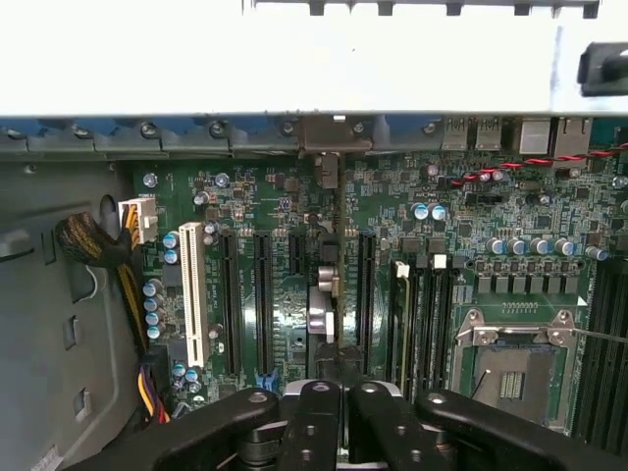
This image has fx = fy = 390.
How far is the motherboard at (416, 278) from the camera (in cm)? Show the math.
Real size ≈ 27.5 cm
Endpoints: (143, 260), (592, 290)
Size in pixels = √((592 - 143)² + (290 - 260)²) = 450 px
Depth = focal length · real size / size in pixels = 390 · 27.5 / 450 = 23.8 cm
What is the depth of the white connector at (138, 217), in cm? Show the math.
Real size ≈ 2.5 cm
Endpoints: (136, 198), (141, 244)
Size in pixels = √((141 - 136)² + (244 - 198)²) = 46 px
Depth = focal length · real size / size in pixels = 390 · 2.5 / 46 = 21.2 cm
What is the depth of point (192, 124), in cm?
10.3
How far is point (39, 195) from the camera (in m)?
0.158
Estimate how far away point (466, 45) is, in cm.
6.9
